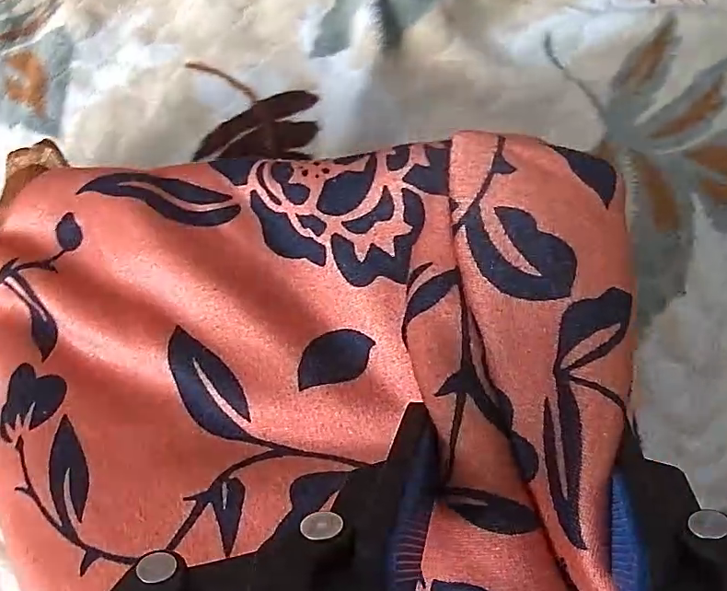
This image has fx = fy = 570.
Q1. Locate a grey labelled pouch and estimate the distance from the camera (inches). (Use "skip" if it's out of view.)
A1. skip

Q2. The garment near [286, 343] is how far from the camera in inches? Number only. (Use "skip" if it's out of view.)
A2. 5.3

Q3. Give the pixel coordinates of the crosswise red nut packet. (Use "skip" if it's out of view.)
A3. skip

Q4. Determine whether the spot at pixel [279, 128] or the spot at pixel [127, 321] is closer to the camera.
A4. spot at pixel [127, 321]

